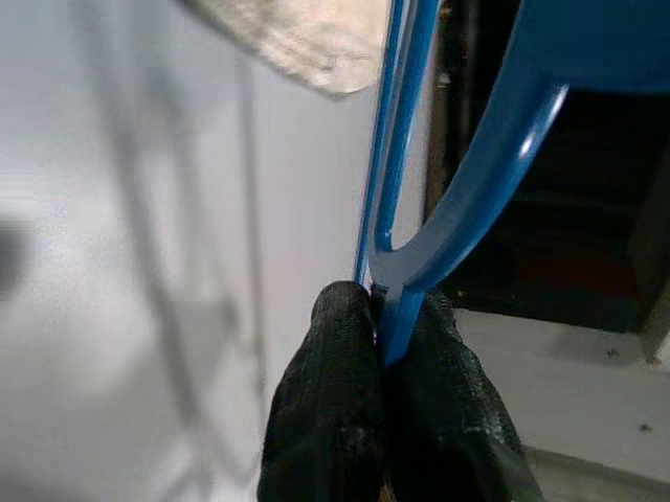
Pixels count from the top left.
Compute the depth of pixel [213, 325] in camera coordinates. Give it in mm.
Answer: 170 mm
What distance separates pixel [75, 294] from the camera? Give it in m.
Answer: 0.109 m
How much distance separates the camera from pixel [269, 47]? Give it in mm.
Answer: 175 mm
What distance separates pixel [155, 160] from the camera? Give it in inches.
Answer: 5.1 in
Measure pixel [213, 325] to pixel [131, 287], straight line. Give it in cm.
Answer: 5.0 cm
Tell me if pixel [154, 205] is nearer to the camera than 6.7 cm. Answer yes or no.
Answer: no
